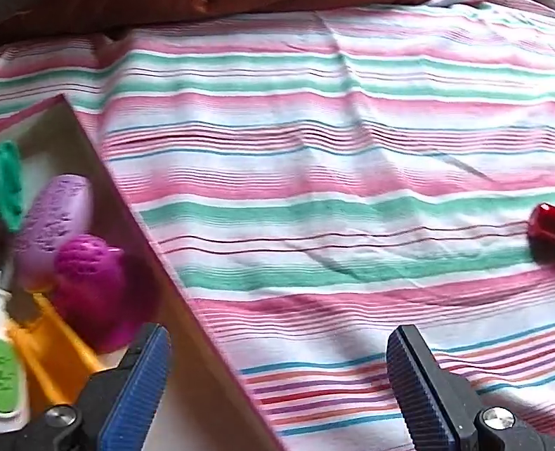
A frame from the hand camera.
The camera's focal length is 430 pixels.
* **additional distance the point at 473,154 beyond the point at 38,287:** 4.4 inches
* **viewer distance to the point at 443,269:** 9.2 inches
* **distance camera to the point at 535,424:** 6.6 inches
* **the point at 443,269 → the point at 535,424 length:** 4.1 inches
* **camera proximity the point at 341,100 vs the point at 188,230:** The point at 188,230
